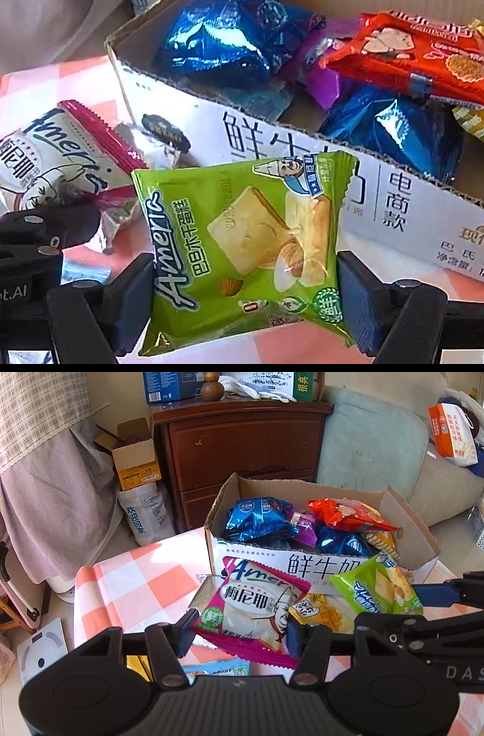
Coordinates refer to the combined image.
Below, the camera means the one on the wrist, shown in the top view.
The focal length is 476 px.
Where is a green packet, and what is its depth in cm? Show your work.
Position in the image: (247, 256)
Opposite edges: (239, 162), (254, 330)
Size in pixels = √((254 − 239)² + (330 − 162)²) = 169 px
Actual size ≈ 5.0 cm
Depth = focal length × actual size / size in pixels = 476 × 5.0 / 169 = 14.1 cm
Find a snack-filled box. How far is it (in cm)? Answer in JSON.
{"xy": [374, 212], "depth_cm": 23.4}
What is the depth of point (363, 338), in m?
0.10
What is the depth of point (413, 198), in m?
0.21
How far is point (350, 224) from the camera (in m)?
0.26
